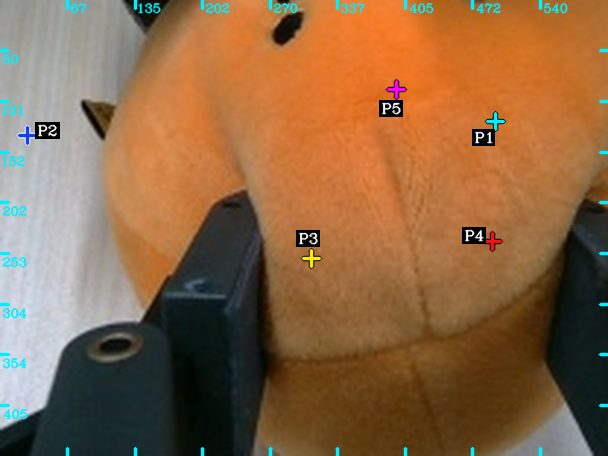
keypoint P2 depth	207 mm.
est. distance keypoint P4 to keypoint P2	174 mm.
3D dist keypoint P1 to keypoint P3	28 mm.
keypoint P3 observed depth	78 mm.
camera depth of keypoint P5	75 mm.
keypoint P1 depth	75 mm.
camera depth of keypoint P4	76 mm.
